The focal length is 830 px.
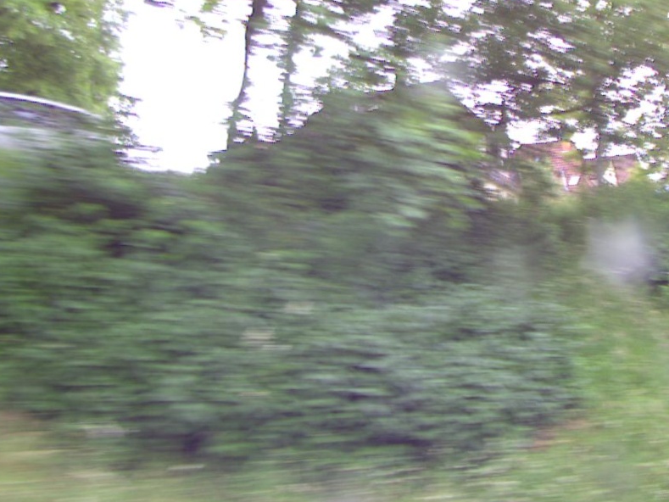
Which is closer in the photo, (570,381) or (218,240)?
(218,240)

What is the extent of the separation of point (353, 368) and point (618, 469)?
2647 millimetres

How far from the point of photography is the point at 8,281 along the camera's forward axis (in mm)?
7193

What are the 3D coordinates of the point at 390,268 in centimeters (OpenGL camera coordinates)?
(57, -18, -846)

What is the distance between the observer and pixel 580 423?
332 inches

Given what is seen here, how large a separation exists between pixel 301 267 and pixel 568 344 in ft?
13.4

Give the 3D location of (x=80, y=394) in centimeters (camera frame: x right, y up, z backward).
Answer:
(-202, -110, -663)

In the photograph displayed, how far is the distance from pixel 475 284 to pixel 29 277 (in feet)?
17.1

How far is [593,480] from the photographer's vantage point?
7114 mm

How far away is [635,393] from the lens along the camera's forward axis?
8726mm

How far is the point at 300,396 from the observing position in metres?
6.50

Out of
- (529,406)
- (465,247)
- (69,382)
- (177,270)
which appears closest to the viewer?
(69,382)

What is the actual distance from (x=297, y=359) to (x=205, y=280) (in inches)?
59.0

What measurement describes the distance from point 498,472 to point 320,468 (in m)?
1.36

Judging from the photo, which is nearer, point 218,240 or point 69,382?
point 69,382

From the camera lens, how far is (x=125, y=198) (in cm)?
828

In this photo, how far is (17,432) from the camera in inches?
251

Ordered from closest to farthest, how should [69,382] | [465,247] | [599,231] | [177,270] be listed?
[69,382]
[177,270]
[465,247]
[599,231]

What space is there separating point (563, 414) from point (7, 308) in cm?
568

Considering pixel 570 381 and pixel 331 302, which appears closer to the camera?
pixel 331 302

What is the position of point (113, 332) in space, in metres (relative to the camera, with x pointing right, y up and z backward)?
(-1.82, -0.65, -6.89)

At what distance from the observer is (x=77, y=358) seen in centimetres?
690

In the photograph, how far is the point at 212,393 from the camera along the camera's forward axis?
6.57 metres
